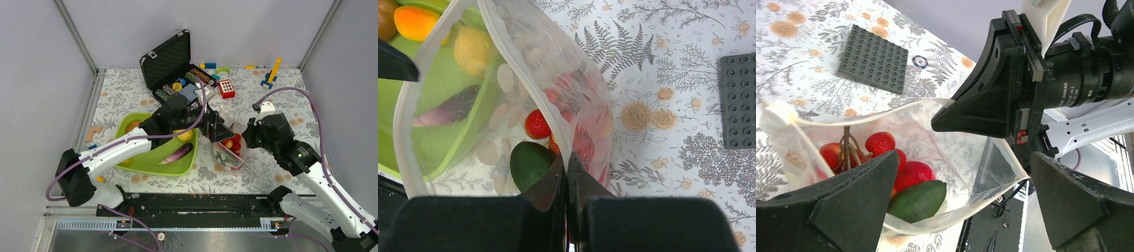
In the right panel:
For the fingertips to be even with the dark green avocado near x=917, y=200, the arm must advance 3.3 centimeters.
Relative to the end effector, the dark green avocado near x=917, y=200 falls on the left.
